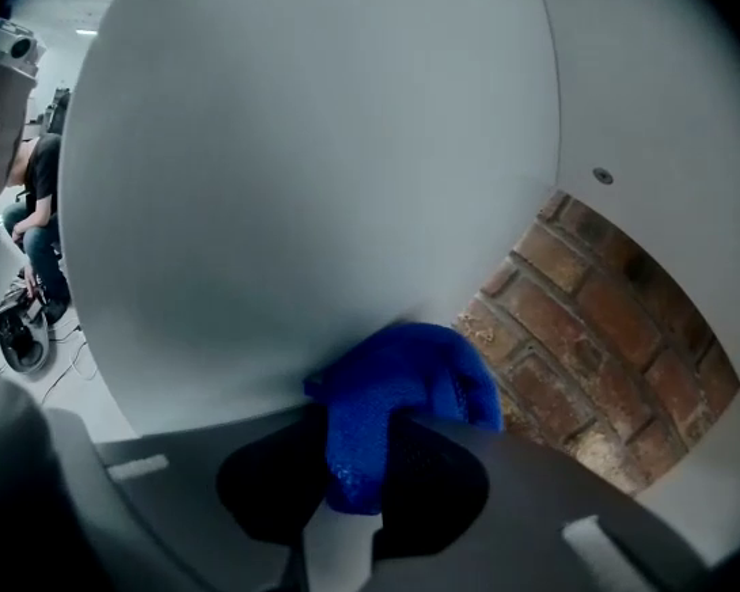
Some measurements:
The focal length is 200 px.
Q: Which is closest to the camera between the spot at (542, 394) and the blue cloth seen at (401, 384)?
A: blue cloth seen at (401, 384)
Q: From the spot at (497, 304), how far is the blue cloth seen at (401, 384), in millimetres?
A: 214
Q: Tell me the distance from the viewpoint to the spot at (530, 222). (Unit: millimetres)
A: 148
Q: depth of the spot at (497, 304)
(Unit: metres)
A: 0.238
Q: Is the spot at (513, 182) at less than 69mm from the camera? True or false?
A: false
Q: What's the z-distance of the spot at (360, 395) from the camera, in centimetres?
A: 8.2
